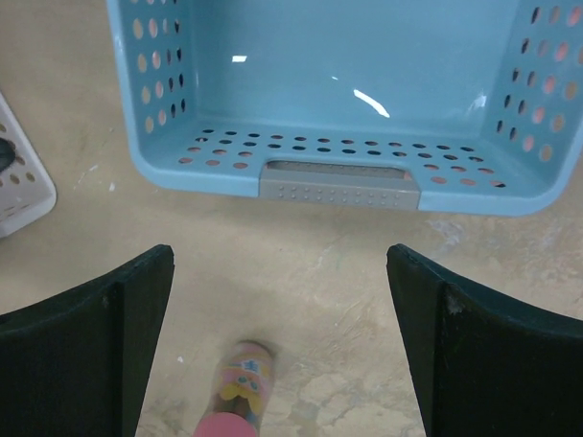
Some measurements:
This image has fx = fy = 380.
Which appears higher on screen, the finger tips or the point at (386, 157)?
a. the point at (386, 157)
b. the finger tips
a. the point at (386, 157)
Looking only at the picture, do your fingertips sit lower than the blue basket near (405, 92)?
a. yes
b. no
a. yes
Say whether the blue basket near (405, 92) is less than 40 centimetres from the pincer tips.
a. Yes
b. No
a. Yes
